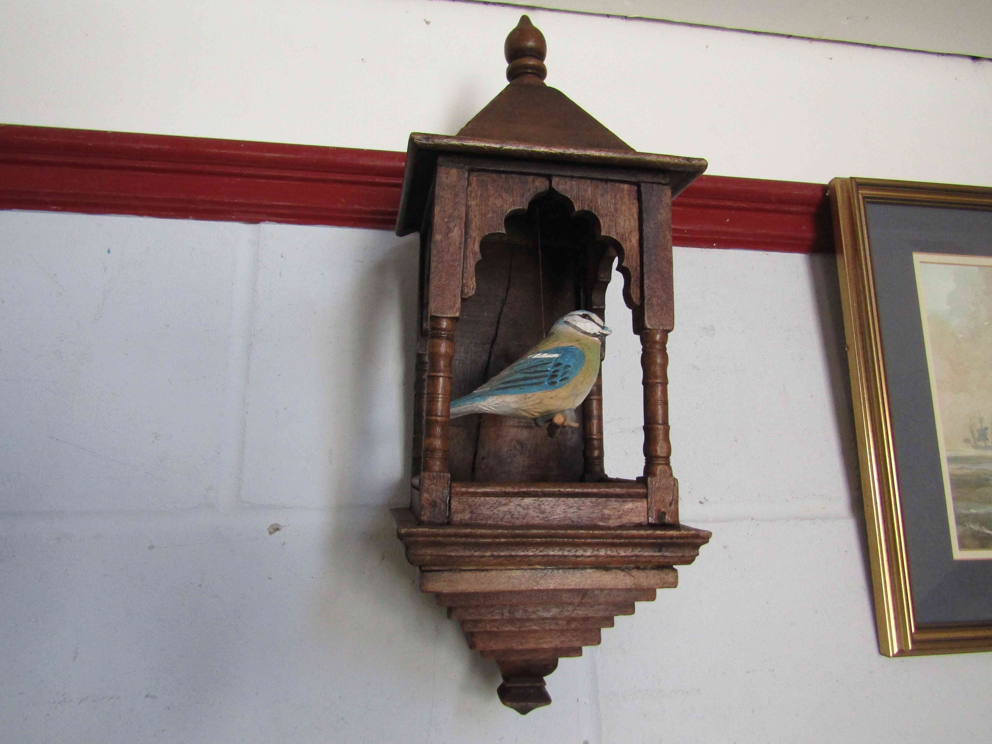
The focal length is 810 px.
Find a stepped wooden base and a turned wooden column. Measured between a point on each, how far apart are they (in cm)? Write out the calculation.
Stepped wooden base: at (542, 586), depth ≈ 54.6 cm
Turned wooden column: at (655, 350), depth ≈ 56.8 cm
Difference across the image ≈ 17.8 cm
Depth difference = 56.8 - 54.6 = 2.2 cm
Distance = sqrt(difference across the image^2 + depth difference^2) = sqrt(17.8^2 + 2.2^2) = 17.9 cm
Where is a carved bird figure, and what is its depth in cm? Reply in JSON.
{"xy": [545, 376], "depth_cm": 58.0}
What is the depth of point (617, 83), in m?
0.793
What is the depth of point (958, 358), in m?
0.752
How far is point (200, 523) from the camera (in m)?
0.647
